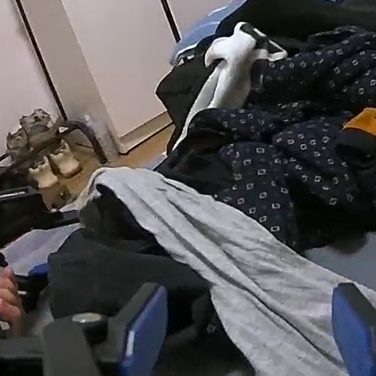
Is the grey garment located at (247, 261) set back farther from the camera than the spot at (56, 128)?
no
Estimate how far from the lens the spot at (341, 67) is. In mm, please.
The spot at (341, 67) sits about 444 mm away.
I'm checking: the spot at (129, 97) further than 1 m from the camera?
yes
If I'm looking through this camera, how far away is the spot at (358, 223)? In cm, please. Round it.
About 40 cm from the camera.
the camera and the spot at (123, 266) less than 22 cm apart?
no
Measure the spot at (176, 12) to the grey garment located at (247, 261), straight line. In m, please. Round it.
Straight line: 1.93 m.
